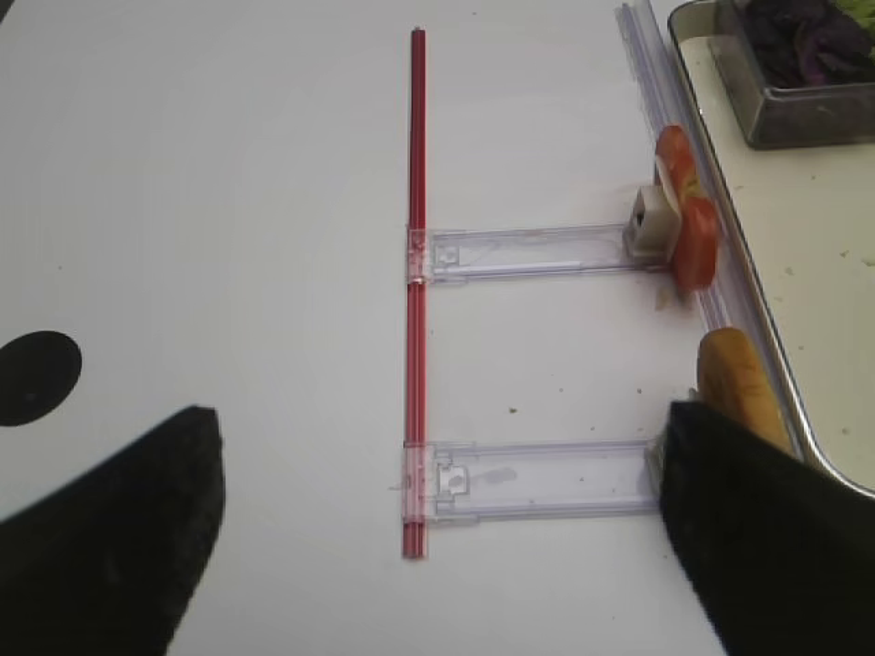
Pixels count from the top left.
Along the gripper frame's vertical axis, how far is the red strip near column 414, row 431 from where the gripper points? Down: 11.4 centimeters.
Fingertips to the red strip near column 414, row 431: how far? Around 21.7 centimeters.
